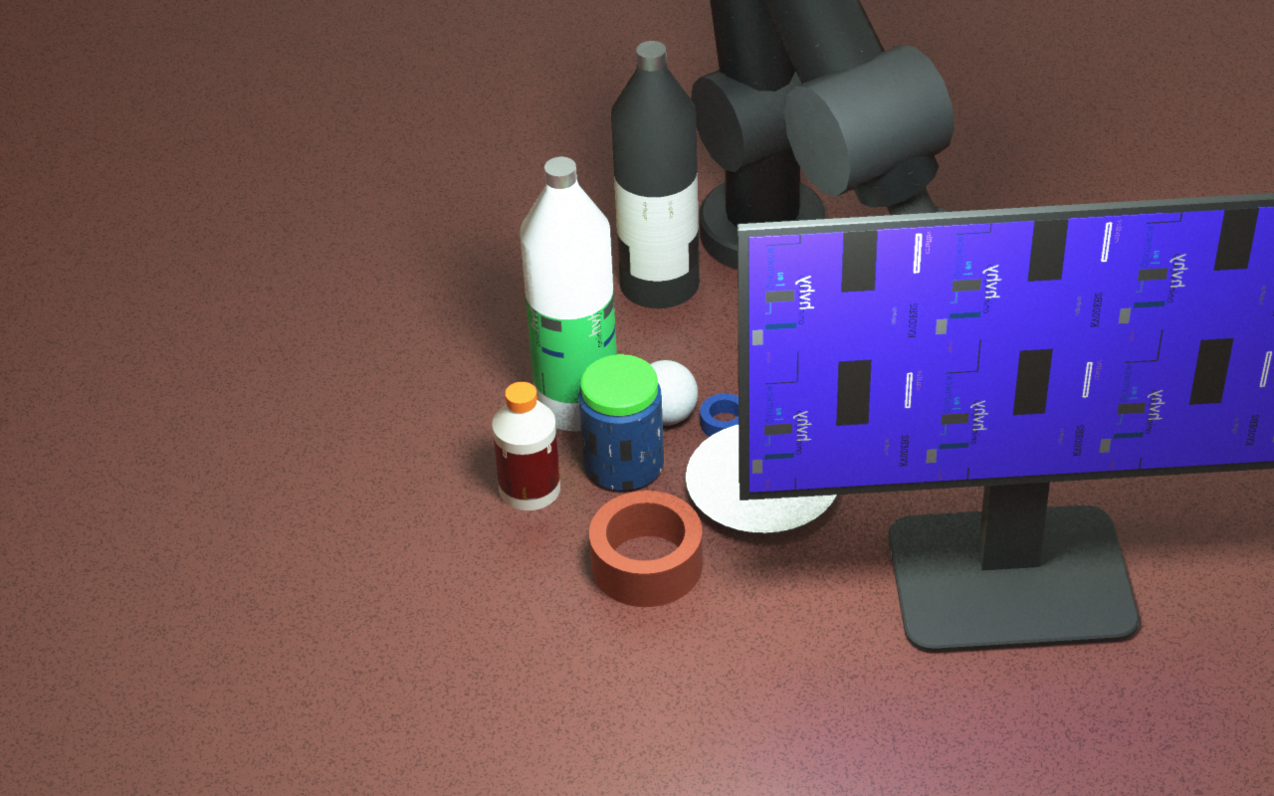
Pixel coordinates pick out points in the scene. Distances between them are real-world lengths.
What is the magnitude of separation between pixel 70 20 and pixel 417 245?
0.67 metres

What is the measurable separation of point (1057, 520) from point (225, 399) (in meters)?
0.87

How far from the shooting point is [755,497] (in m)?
2.12

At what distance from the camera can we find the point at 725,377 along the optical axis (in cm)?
243.7

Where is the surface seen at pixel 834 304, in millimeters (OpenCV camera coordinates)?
(167, -79, 1957)

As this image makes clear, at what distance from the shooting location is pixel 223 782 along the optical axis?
207.8cm

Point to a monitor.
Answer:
[1006, 388]

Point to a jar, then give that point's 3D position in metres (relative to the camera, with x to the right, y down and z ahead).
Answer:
[621, 422], at (-0.015, 0.024, 2.250)

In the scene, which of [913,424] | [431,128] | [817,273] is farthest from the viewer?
[431,128]

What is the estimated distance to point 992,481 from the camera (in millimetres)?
2117

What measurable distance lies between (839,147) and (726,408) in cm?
40.3

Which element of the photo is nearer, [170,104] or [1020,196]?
[1020,196]

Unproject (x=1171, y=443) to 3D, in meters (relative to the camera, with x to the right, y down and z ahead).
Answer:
(0.484, 0.041, 2.094)

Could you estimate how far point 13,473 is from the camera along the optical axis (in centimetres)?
237.0

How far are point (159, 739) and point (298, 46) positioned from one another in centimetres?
108.6

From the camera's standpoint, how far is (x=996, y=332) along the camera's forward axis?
1989mm

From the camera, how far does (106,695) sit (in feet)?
7.07

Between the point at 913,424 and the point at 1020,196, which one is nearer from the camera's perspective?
the point at 913,424

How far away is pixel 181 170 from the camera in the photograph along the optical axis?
8.936ft
